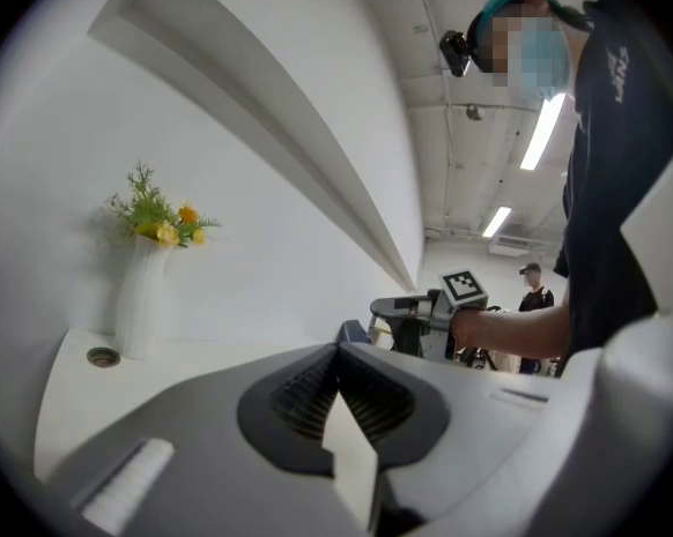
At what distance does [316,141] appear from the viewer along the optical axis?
53.6 centimetres

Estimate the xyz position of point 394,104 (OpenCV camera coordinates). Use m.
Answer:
(0.491, -1.330, 1.043)

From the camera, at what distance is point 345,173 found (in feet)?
2.264

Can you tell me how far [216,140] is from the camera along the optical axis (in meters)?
0.333

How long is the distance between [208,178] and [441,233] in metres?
5.199

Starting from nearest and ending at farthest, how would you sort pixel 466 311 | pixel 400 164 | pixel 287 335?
pixel 466 311 < pixel 287 335 < pixel 400 164

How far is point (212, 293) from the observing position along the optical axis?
41.1 cm

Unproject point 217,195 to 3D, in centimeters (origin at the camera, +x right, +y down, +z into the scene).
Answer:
(-31.3, -19.0, 38.1)

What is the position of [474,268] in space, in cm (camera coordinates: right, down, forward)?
(380.3, 4.4, 410.5)

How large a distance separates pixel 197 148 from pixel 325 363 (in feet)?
1.724

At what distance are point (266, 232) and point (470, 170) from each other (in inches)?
134.45

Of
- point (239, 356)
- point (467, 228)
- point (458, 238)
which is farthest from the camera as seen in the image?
point (458, 238)

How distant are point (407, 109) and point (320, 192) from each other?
1.896m

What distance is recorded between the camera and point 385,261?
1854 millimetres

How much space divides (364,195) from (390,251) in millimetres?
942

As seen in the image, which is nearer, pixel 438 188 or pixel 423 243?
pixel 438 188

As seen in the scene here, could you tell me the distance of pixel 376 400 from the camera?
7.6 centimetres

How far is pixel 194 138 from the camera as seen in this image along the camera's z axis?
28.5cm

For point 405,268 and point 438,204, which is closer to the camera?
point 405,268

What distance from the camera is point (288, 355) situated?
9.2 centimetres

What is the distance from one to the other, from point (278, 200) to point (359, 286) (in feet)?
3.007

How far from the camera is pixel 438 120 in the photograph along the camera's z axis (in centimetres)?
155.3

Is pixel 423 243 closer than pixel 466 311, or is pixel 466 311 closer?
pixel 466 311
